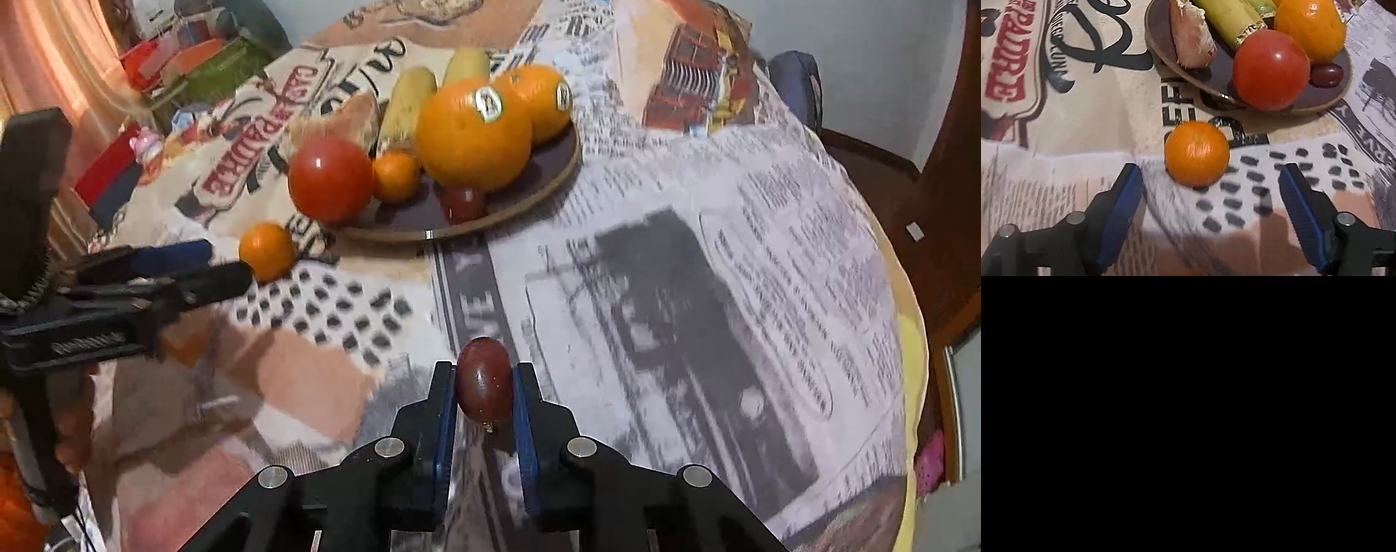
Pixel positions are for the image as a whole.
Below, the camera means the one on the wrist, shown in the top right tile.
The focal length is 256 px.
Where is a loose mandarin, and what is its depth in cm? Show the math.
Position in the image: (1196, 152)
Edges: (1196, 120), (1196, 188)
Size in pixels = 188 - 120 = 68 px
True size ~ 3.8 cm
Distance = focal length * true size / size in pixels = 256 * 3.8 / 68 = 14.3 cm
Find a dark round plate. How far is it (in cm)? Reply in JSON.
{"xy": [1157, 33], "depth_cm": 19.2}
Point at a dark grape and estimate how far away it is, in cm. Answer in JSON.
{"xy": [1326, 75], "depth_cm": 19.6}
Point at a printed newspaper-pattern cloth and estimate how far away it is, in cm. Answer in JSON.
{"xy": [1045, 41], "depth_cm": 18.7}
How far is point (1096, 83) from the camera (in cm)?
17.4
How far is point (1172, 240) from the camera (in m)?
0.12
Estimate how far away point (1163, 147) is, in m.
0.16
